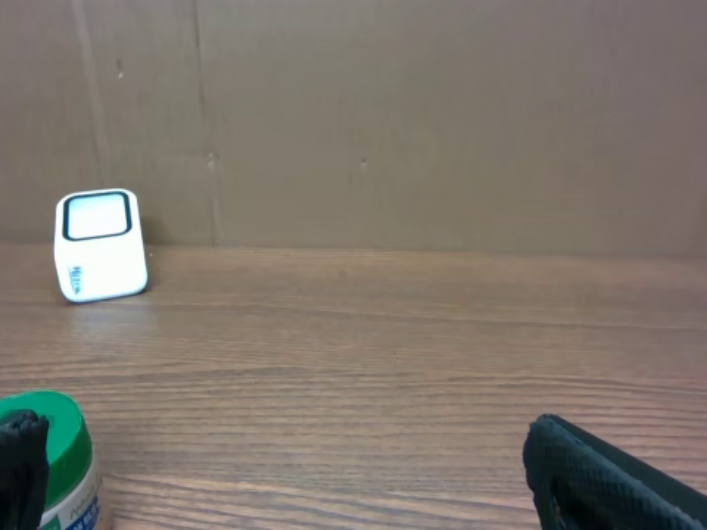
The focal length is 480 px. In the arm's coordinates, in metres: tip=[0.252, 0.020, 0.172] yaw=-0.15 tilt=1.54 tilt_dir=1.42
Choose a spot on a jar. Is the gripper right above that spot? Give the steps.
Jar: at (74, 508)
Where the gripper would land: below the picture
Gap right in the picture: about -0.111 m
Gap up in the picture: about 0.084 m
Picture right, in the arm's axes = (cos(yaw), sin(yaw)) = (cos(-0.15), sin(-0.15)) = (0.989, -0.149)
Picture up, in the arm's axes = (-sin(yaw), cos(yaw)) = (0.149, 0.989)
Move = gap right * picture right + gap up * picture up = -0.111 * (0.989, -0.149) + 0.084 * (0.149, 0.989) = (-0.097, 0.100) m
New position = tip + move = (0.252, 0.020) + (-0.097, 0.100) = (0.155, 0.120) m
Distance to move = sqrt((-0.097)^2 + 0.100^2) = 0.139 m
Lined up (within 0.02 m)? 0.139 >= 0.02, so no
